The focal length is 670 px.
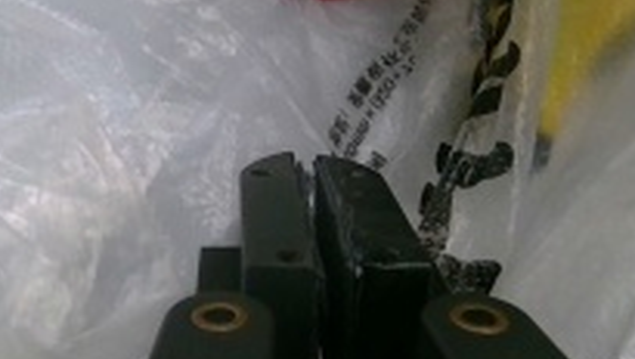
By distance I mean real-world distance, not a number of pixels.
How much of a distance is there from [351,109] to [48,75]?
53mm

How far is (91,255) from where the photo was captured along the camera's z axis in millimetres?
97

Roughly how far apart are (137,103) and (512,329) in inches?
2.61

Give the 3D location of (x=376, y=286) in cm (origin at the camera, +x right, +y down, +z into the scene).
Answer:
(0.6, 1.2, 7.7)

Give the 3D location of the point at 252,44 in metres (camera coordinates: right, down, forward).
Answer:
(-0.012, -0.024, 0.119)

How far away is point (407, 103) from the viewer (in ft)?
0.43

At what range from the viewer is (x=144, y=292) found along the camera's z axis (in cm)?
8.9

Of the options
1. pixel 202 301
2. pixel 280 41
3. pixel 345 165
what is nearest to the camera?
pixel 202 301

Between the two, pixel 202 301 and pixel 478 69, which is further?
pixel 478 69

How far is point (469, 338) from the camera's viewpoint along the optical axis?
0.235ft

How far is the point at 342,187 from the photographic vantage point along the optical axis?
0.308 feet

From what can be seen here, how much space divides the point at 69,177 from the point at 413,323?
0.180 ft

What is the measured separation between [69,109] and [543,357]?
0.07 metres

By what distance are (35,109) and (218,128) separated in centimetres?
2.9

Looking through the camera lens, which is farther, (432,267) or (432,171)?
(432,171)

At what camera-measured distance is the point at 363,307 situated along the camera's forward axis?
78mm

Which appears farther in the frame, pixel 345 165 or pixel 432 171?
pixel 432 171

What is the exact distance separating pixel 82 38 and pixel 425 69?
6.5cm

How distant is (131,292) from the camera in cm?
9.0

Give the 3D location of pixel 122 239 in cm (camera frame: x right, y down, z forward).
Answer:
(-3.0, 0.9, 9.9)

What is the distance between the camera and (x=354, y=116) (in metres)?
0.12

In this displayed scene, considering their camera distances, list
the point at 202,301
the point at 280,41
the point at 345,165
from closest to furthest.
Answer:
1. the point at 202,301
2. the point at 345,165
3. the point at 280,41

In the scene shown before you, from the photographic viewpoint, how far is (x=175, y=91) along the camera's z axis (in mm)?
111
